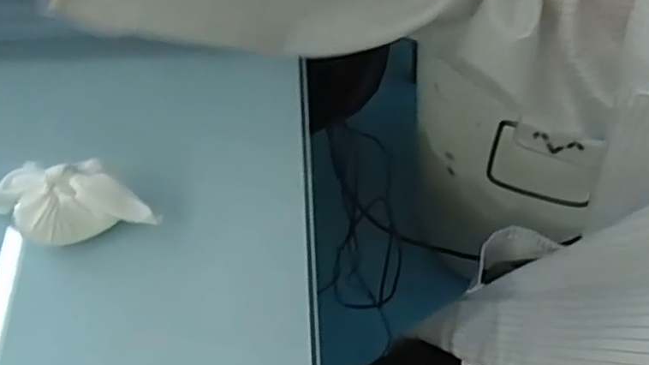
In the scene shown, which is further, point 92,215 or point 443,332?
point 443,332

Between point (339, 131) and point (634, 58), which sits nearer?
point (634, 58)

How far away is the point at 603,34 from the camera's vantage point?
0.317 metres

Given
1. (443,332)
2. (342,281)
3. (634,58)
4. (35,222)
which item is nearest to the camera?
(634,58)

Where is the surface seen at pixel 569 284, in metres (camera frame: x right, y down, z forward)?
(0.134, 0.056, 0.359)

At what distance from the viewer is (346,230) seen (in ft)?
3.111

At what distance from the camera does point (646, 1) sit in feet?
0.934

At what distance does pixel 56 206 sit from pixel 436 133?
0.655m

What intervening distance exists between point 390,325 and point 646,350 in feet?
2.359

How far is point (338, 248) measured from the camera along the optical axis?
96.6 cm

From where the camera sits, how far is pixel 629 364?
0.302 m

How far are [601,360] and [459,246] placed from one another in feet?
2.186

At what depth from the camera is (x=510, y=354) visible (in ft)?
1.282

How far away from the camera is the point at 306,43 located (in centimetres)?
36.3

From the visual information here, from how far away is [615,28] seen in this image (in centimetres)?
31.1

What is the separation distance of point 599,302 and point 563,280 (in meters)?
0.033

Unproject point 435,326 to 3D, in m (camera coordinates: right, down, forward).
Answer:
(0.084, 0.110, 0.493)

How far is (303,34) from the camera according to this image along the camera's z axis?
1.169 ft

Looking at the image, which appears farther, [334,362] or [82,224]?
[334,362]

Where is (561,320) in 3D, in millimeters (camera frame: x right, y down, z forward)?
(129, 75, 357)

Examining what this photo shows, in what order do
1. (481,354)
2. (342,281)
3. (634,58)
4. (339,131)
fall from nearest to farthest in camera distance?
(634,58)
(481,354)
(339,131)
(342,281)

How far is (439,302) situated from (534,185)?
10.83 inches
